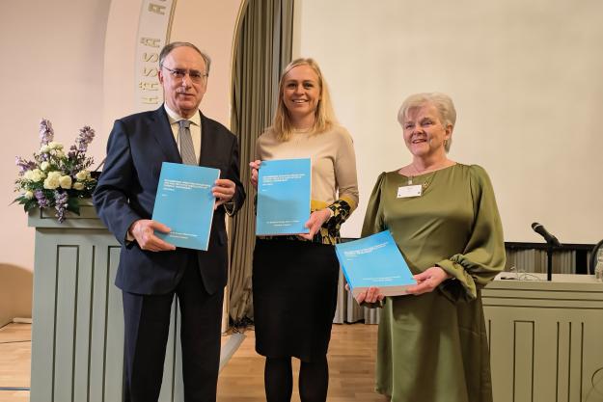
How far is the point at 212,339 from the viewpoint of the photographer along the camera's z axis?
146cm

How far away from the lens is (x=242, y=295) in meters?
4.31

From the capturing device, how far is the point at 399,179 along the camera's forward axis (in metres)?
1.53

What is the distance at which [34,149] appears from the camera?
14.2 feet

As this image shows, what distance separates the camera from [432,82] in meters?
4.34

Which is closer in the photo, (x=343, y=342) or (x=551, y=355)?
(x=551, y=355)

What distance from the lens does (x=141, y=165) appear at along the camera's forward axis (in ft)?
4.47

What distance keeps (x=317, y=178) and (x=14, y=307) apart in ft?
13.1

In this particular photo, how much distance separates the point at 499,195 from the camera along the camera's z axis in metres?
4.28

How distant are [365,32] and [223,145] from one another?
11.1ft

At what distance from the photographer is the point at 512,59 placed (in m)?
4.29

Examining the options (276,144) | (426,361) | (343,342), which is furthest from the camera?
(343,342)

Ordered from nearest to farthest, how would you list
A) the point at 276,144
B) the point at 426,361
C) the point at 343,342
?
the point at 426,361 → the point at 276,144 → the point at 343,342

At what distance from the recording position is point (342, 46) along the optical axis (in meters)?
4.38

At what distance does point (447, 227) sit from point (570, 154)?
3614mm

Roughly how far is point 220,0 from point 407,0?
191 cm

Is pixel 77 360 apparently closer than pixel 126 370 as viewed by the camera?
No

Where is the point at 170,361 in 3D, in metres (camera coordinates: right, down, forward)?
(-0.58, 0.71, 1.91)

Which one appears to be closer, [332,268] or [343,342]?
[332,268]

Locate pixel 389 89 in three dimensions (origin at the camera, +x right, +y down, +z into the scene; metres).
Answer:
(0.88, -1.12, 4.36)

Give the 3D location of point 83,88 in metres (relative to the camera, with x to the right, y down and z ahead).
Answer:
(-2.18, -1.13, 4.35)

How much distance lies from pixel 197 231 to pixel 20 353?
281 cm

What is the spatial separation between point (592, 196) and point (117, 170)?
445cm
